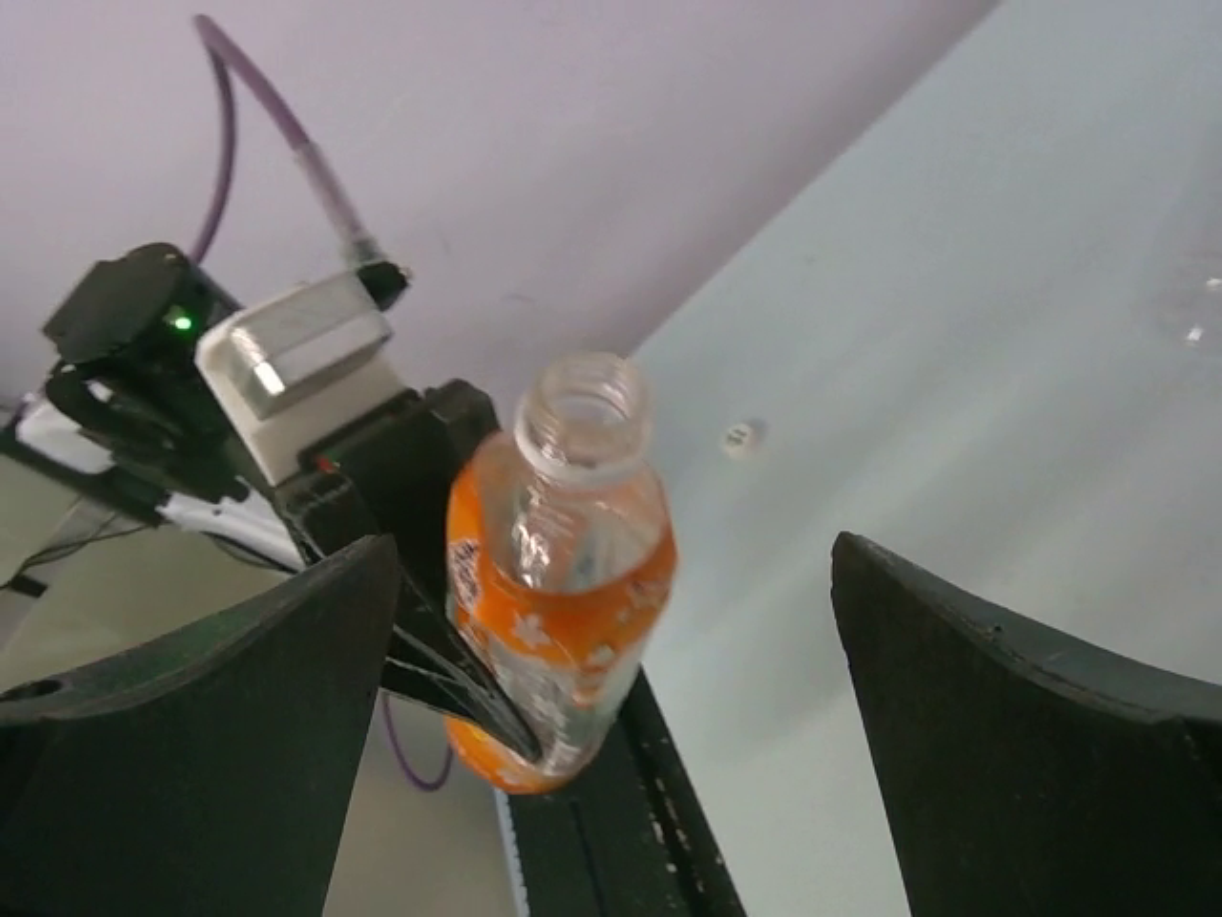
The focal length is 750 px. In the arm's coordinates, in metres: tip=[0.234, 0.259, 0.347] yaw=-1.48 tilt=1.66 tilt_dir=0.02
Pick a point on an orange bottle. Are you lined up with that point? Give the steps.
Orange bottle: pixel (562, 554)
Where the gripper would land, going straight down: (1068, 911)
Offset right in the picture ≈ -0.024 m
Offset up in the picture ≈ 0.016 m
Picture right, in the arm's axes = (cos(yaw), sin(yaw)) = (cos(-1.48), sin(-1.48)) = (0.091, -0.996)
Picture up, in the arm's axes = (-sin(yaw), cos(yaw)) = (0.996, 0.091)
Move = offset right * picture right + offset up * picture up = -0.024 * (0.091, -0.996) + 0.016 * (0.996, 0.091) = (0.014, 0.025) m
Target = tip + move = (0.234, 0.259) + (0.014, 0.025) = (0.248, 0.284) m
Distance to move = sqrt(0.014^2 + 0.025^2) = 0.029 m
Lined up (within 0.02 m)? 0.029 >= 0.02, so no
